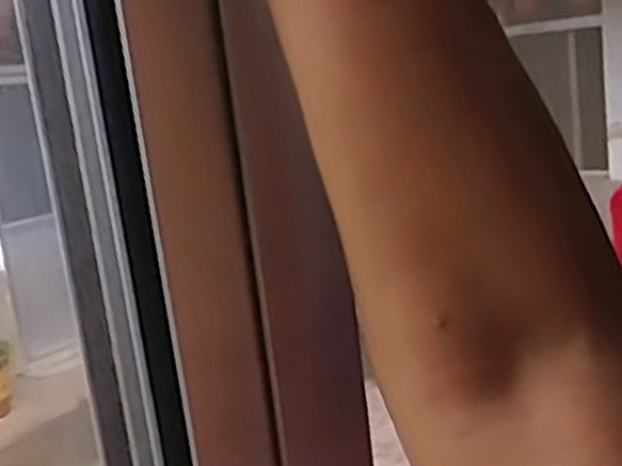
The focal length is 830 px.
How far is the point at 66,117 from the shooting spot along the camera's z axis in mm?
292

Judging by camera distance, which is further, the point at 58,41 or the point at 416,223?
the point at 58,41

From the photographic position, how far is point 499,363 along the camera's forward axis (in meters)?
0.23

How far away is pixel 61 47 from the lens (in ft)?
0.94

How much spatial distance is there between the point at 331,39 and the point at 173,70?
0.08m

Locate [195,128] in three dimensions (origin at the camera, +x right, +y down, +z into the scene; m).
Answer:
(-0.039, -0.036, 0.294)

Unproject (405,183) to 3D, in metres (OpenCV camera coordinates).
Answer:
(0.027, -0.014, 0.235)

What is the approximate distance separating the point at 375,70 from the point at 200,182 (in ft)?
0.30

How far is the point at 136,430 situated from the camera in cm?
30.8

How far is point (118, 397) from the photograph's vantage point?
0.31m

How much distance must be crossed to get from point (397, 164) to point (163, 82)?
10.0 cm

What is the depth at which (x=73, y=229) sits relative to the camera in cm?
30.1

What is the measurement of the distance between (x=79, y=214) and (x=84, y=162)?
0.02 metres

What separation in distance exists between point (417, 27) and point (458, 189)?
46 millimetres

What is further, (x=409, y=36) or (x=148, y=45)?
(x=148, y=45)

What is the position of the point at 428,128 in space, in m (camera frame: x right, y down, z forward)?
(0.033, -0.029, 0.230)

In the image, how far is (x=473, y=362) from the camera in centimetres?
23.5

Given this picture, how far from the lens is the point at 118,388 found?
1.008 feet

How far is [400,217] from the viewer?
237mm

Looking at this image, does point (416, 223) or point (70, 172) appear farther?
point (70, 172)
